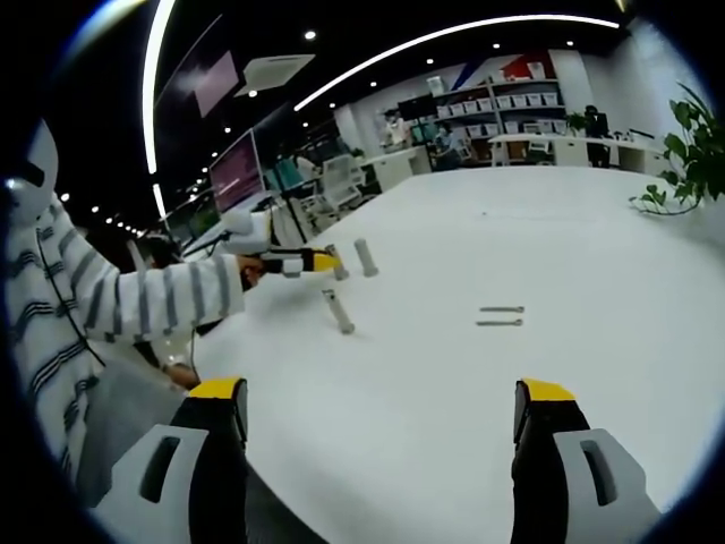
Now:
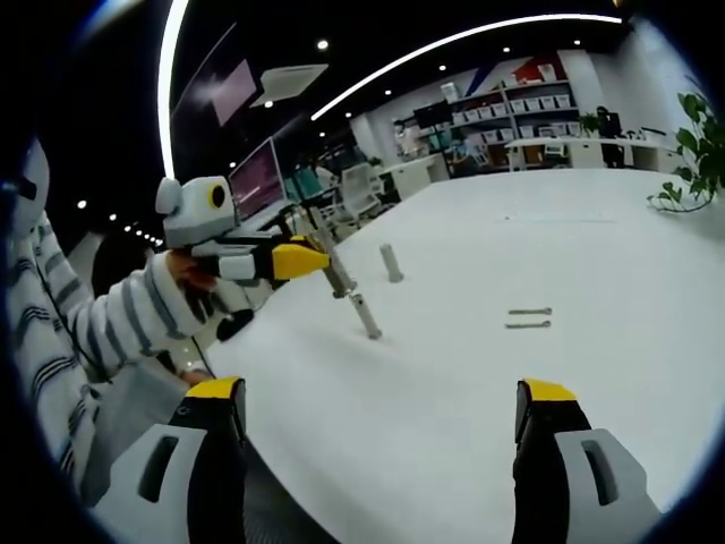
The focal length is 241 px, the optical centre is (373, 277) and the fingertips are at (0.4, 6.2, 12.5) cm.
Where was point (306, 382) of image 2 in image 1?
[282, 375]
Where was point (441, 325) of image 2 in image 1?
[413, 321]
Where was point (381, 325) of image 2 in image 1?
[353, 320]
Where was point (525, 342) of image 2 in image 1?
[496, 340]
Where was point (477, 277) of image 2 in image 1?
[451, 273]
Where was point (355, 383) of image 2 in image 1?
[328, 377]
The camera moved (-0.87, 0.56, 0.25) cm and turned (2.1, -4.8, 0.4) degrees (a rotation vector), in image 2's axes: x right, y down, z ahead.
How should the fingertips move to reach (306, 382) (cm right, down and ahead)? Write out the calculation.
Same point in image 1: (282, 375)
Lens distortion: too large to triangulate
Estimated depth ≈ 26.9 cm
Right of the camera ≈ -8.3 cm
Down from the camera ≈ 12.9 cm
From the fingertips = (right, down, depth) − fingertips = (-8.3, 12.9, 26.9) − (0.4, 6.2, 12.5) = (-8.7, 6.7, 14.4) cm
If I closed now, would that point be between the fingertips? no
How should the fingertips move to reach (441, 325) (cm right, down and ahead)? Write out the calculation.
Same point in image 1: (413, 321)
Lens distortion: small
With the camera's turn undone = (413, 321) rotated by (-2.1, 4.8, -0.4) degrees = (435, 331)
Shift in x = 435 − 441 = -6 px, too small to triangulate
Estimated depth ≈ 27.5 cm
Right of the camera ≈ 8.0 cm
Down from the camera ≈ 5.7 cm
From the fingertips = (right, down, depth) − fingertips = (8.0, 5.7, 27.5) − (0.4, 6.2, 12.5) = (7.6, -0.5, 15.0) cm
If I closed now, would that point be between the fingertips? no
